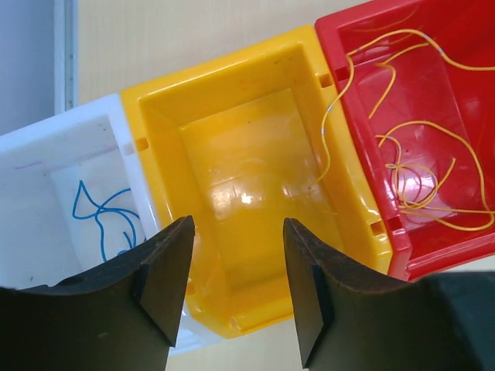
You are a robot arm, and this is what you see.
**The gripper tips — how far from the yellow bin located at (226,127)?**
The yellow bin located at (226,127) lies roughly 4.7 inches from the fingertips.

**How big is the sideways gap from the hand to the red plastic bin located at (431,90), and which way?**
The left/right gap between the gripper fingers and the red plastic bin located at (431,90) measures 6.0 inches right.

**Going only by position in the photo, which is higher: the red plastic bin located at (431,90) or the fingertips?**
In the photo, the red plastic bin located at (431,90) appears higher than the fingertips.

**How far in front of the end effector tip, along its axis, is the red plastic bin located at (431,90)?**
The red plastic bin located at (431,90) lies ahead of the gripper tips, along the gripper axis, by 5.1 inches.

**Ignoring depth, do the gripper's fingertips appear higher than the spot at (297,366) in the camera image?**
Yes.

